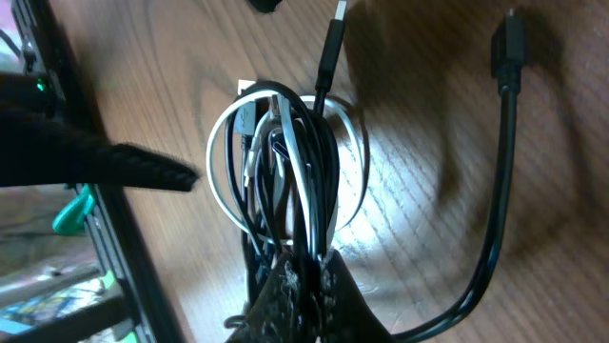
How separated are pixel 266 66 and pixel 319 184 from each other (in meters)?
0.113

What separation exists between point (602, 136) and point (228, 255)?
0.208 m

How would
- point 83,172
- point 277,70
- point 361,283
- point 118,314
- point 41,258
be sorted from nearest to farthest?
1. point 83,172
2. point 361,283
3. point 277,70
4. point 118,314
5. point 41,258

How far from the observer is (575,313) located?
11.1 centimetres

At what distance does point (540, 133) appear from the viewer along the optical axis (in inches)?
4.45

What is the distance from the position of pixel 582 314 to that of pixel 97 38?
422mm

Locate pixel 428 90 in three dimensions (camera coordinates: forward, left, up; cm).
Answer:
(13.5, -5.6, 3.5)

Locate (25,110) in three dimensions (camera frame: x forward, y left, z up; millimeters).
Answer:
(325, 294, 64)

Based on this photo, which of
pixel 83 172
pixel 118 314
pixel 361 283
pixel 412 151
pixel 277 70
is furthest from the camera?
pixel 118 314

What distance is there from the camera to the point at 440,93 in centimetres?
13.2

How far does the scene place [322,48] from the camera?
16.4 centimetres

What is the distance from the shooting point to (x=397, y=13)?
140 mm

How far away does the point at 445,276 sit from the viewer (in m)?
0.136

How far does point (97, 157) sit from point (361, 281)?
5.24 inches

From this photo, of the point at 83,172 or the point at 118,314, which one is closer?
the point at 83,172

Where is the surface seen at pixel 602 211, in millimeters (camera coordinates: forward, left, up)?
(105, -103, -14)

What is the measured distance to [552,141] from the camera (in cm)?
11.1

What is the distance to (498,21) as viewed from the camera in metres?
0.118

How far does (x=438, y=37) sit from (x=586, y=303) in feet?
0.376

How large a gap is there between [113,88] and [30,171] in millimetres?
287

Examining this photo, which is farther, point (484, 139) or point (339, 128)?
point (339, 128)

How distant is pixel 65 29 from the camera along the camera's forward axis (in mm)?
369

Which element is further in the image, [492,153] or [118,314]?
[118,314]
